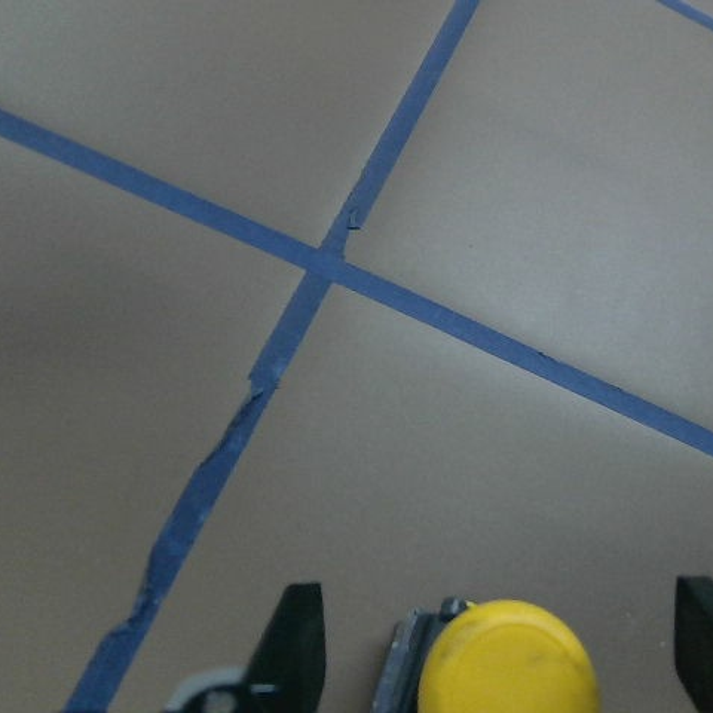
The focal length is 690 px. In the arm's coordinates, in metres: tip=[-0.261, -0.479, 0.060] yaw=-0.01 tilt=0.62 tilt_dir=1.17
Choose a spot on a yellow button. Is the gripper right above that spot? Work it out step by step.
Yellow button: pixel (505, 657)
Going straight down, the gripper lands at: (438, 628)
Offset right in the picture: about -0.007 m (measured in the arm's xy plane; from this camera angle, the point appears right of the landing spot)
Offset up in the picture: about -0.013 m
Picture right, in the arm's axes = (cos(yaw), sin(yaw)) = (cos(-0.01), sin(-0.01)) = (1.000, -0.010)
Picture up, in the arm's axes = (-sin(yaw), cos(yaw)) = (0.010, 1.000)
Move = offset right * picture right + offset up * picture up = -0.007 * (1.000, -0.010) + (-0.013) * (0.010, 1.000) = (-0.007, -0.013) m
New position = tip + move = (-0.261, -0.479) + (-0.007, -0.013) = (-0.268, -0.492) m
Length of the move = sqrt((-0.007)^2 + (-0.013)^2) = 0.015 m
Lined up (within 0.02 m)? 0.015 < 0.02, so yes
